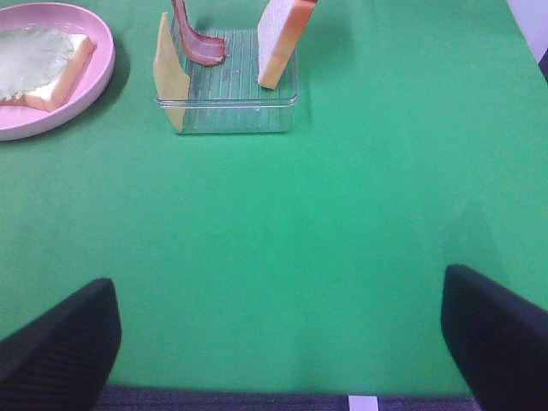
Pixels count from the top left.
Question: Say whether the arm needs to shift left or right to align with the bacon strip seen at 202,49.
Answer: left

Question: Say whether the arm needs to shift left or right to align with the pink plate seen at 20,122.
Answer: left

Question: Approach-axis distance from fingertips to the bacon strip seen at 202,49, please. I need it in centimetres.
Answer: ~42.8 centimetres

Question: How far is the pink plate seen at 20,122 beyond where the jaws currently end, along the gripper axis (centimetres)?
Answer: ~33.8 centimetres

